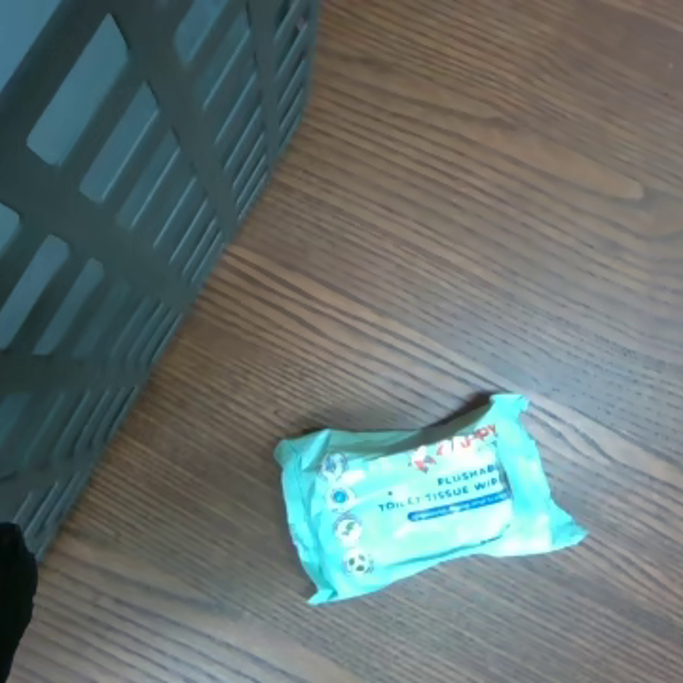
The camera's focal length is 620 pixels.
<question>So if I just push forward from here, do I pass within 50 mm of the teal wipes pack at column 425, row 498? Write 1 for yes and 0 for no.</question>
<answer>0</answer>
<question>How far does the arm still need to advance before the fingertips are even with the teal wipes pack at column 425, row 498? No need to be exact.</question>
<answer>Roughly 145 mm.</answer>
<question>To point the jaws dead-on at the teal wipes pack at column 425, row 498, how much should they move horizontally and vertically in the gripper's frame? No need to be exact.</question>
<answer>Right: 41 mm / down: 110 mm.</answer>
